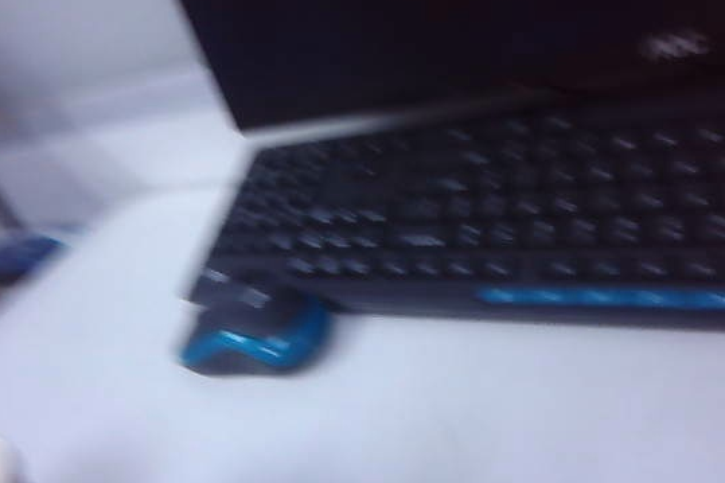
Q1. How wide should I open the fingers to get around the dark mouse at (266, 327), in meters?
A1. approx. 0.052 m

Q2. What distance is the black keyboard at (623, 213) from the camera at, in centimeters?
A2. approx. 29.4 cm

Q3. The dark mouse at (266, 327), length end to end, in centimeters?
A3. approx. 7.9 cm

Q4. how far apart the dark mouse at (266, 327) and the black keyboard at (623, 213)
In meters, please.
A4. approx. 0.186 m

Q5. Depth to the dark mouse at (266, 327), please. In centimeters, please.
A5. approx. 32.4 cm

